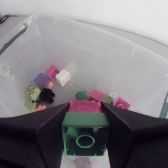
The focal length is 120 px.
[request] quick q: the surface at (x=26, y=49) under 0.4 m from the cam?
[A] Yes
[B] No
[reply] [A]
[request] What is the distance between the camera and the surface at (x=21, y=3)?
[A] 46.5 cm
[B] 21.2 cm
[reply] [A]
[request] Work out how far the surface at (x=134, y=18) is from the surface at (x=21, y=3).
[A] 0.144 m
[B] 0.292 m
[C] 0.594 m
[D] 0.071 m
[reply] [C]
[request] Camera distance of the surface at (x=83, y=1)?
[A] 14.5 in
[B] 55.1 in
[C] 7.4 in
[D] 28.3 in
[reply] [A]
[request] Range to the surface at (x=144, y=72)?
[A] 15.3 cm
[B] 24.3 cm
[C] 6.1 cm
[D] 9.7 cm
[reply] [A]
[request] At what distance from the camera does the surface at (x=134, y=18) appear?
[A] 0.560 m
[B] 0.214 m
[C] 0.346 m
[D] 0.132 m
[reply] [C]
